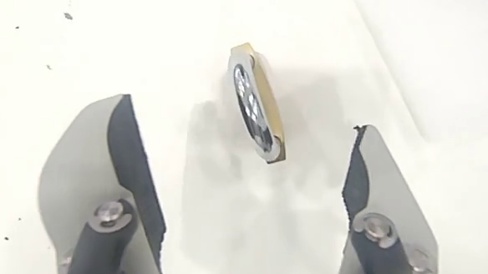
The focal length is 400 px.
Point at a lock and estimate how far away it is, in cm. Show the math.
Position in the image: (259, 104)
Edges: (239, 45), (274, 162)
Apparent span = sqrt((274 - 239)^2 + (162 - 45)^2) = 122 px
Actual span: about 4.6 cm
Distance from the camera = focal length * actual span / apparent span = 400 * 4.6 / 122 = 15.1 cm
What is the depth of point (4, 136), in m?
0.191
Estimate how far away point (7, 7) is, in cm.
18.4
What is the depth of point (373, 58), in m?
0.169
